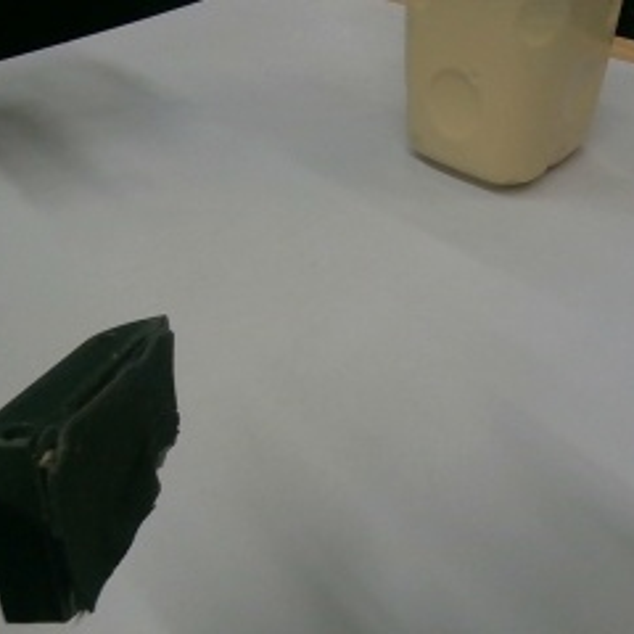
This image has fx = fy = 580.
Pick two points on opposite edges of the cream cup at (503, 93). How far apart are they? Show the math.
True span ~ 9.5 cm
Opposite edges: (408, 93), (598, 93)
Span in pixels = 598 - 408 = 190 px
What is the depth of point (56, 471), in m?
0.06
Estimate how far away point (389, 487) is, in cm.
18.1
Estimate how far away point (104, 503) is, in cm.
7.0
